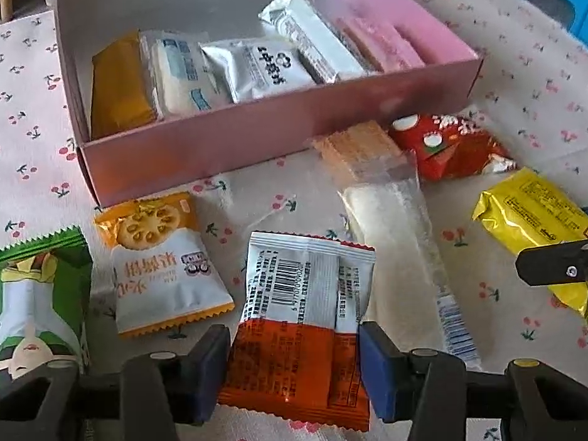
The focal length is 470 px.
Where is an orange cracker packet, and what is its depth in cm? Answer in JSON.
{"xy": [164, 264], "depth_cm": 19.6}
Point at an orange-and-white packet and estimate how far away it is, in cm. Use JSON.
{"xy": [302, 319], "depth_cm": 15.3}
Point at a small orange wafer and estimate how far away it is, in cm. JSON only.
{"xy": [355, 143], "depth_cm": 24.8}
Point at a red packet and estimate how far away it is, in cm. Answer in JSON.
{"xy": [446, 143], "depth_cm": 25.3}
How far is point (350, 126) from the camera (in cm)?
26.7
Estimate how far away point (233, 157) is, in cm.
24.3
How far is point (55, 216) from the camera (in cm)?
22.3
